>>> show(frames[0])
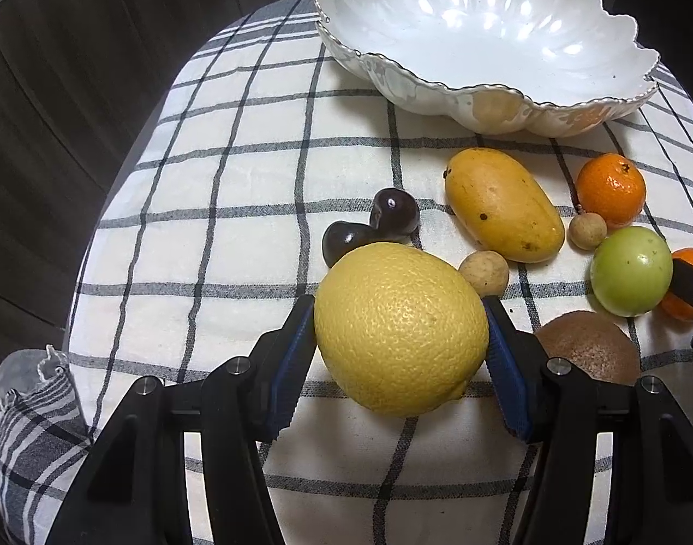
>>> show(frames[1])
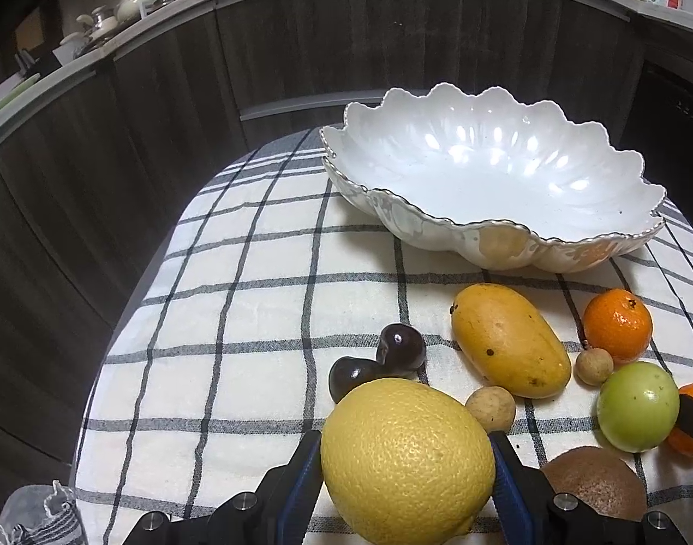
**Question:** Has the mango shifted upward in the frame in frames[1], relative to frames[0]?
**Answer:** no

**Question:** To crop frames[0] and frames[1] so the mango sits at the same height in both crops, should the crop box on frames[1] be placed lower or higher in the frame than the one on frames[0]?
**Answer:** lower

